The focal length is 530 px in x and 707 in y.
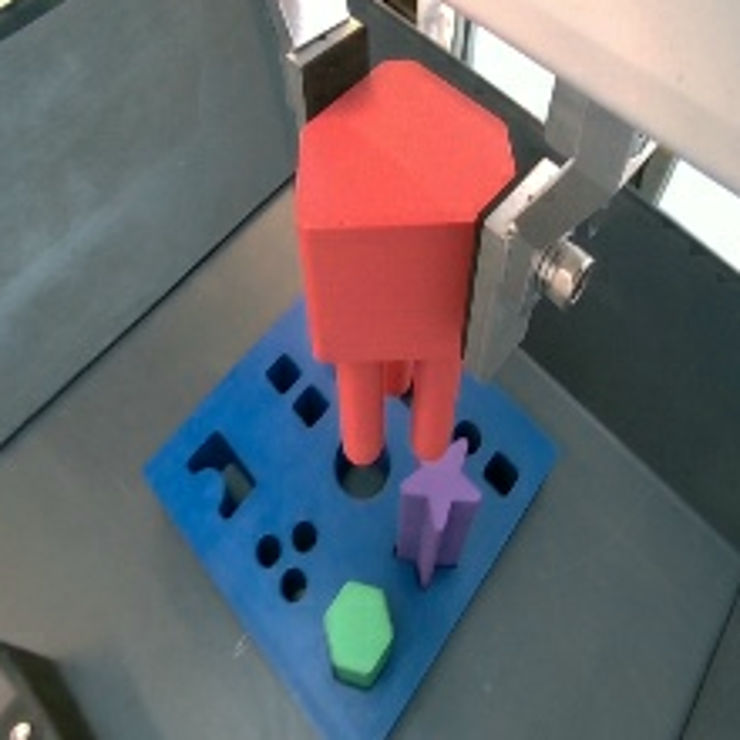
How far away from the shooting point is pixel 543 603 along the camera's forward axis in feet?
1.335

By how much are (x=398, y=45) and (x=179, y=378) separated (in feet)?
0.985

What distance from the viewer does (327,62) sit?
13.4 cm

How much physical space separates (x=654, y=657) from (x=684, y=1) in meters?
0.424

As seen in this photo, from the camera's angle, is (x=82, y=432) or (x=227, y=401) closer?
(x=227, y=401)

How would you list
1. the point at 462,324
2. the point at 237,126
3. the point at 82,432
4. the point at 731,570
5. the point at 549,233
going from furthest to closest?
the point at 237,126 → the point at 82,432 → the point at 731,570 → the point at 462,324 → the point at 549,233

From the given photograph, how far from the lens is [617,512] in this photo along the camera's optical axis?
432mm

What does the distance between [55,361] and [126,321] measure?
6.5 cm

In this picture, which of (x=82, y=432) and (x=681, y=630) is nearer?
(x=681, y=630)

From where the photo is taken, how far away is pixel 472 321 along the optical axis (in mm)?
127

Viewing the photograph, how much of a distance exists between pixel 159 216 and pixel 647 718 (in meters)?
0.526

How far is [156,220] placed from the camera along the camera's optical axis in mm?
513

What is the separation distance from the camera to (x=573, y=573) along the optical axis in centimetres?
41.5

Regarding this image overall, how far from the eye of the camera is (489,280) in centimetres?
11.3

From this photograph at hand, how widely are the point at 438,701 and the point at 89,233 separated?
16.82 inches

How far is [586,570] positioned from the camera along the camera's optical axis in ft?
1.363

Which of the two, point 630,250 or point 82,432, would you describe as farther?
point 82,432

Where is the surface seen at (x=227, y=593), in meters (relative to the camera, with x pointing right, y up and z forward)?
(-0.099, -0.116, 0.367)

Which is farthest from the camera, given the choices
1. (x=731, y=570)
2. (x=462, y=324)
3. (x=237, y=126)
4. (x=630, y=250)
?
(x=237, y=126)

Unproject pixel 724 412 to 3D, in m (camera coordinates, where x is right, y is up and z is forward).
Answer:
(0.262, -0.023, 0.378)

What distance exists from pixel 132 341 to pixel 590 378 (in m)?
0.423

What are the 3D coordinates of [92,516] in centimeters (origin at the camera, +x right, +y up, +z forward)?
(-23.1, -9.1, 44.1)

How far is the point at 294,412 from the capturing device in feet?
1.373
